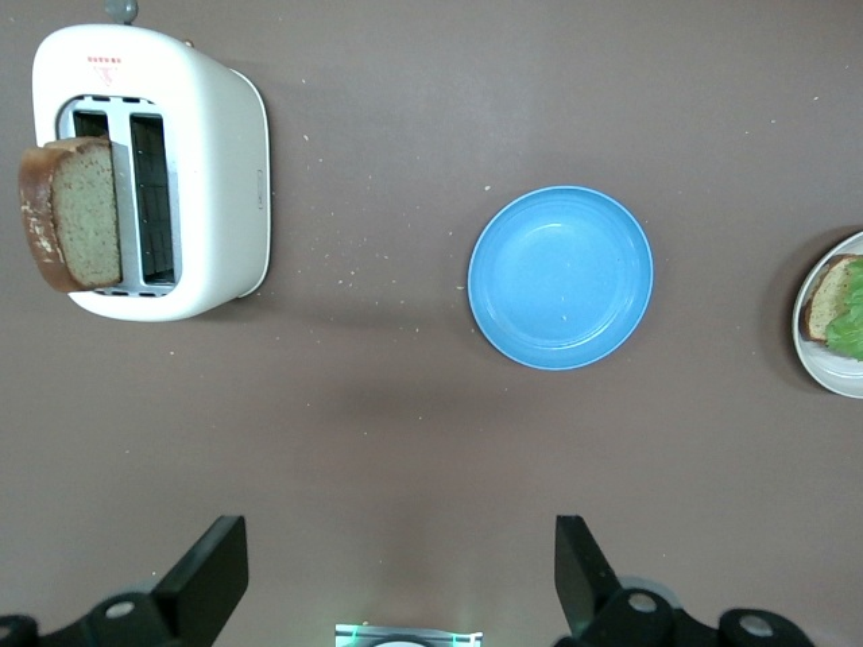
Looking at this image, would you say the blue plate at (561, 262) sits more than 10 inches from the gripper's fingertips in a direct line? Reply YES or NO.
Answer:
YES.
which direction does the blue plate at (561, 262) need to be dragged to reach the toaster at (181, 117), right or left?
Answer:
Left.
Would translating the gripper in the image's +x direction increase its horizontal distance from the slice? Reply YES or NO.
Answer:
YES.
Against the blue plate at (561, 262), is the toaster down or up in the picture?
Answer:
Up.
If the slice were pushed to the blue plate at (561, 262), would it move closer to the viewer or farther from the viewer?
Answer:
Farther.
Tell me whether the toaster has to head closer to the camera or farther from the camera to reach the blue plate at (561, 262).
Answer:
Farther.
